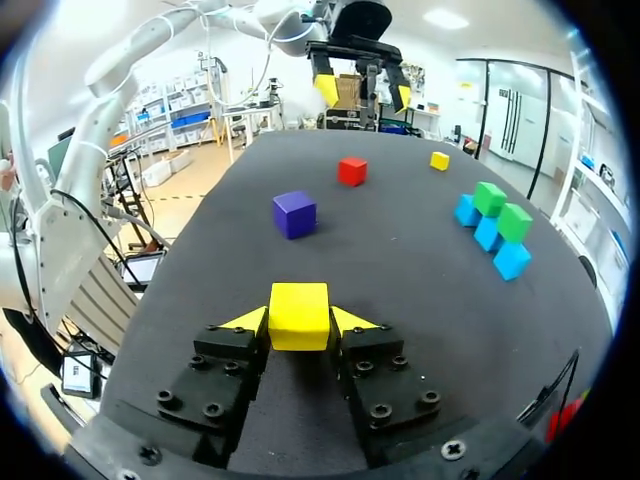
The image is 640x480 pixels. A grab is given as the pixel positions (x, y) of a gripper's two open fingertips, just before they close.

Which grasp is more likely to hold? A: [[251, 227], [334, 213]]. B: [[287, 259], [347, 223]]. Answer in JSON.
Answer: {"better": "A", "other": "misses"}

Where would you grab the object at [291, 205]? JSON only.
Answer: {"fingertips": [[265, 231], [318, 211]]}

